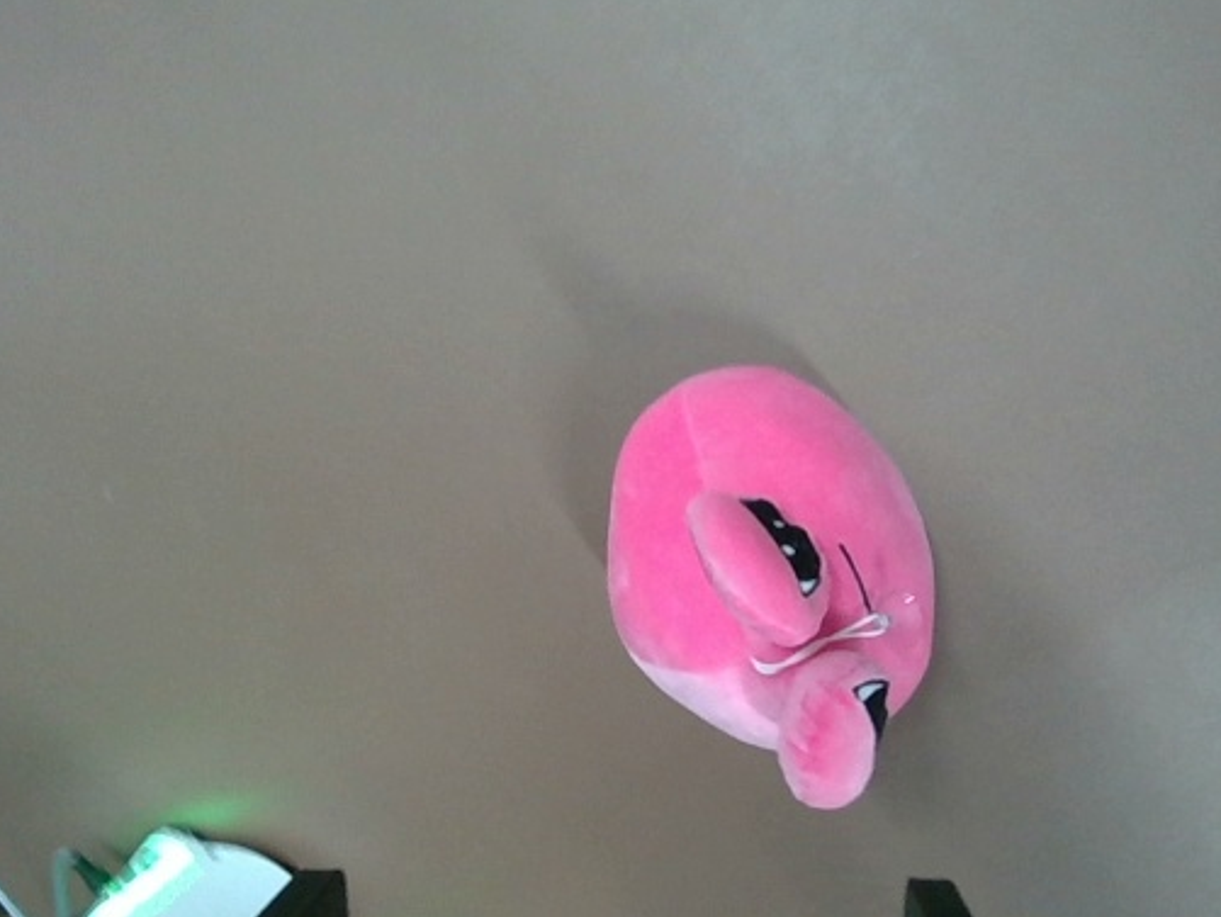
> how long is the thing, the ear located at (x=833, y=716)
Estimated 5.8 cm.
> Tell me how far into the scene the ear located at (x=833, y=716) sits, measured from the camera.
Depth: 34.1 cm.
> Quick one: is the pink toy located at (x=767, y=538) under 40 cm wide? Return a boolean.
True
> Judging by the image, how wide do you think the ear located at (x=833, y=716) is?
Best guess: 3.5 cm.
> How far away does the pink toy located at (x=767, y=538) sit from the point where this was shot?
Looks like 33.5 cm.
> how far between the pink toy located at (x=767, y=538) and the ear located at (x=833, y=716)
~6.9 cm
